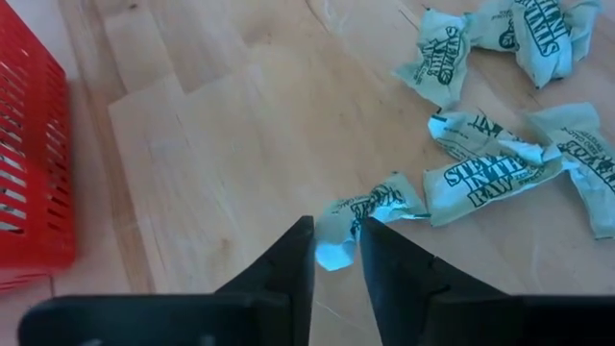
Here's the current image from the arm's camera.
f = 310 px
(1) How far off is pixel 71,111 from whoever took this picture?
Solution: 7.1 in
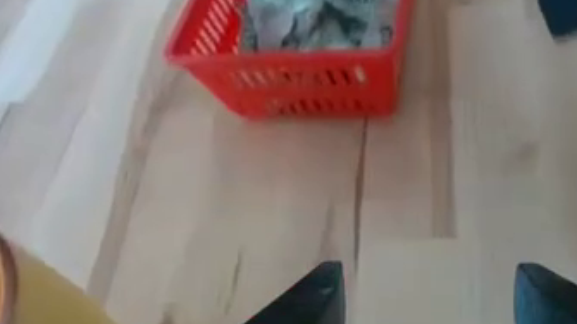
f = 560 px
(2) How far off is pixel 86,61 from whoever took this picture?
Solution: 15.3 in
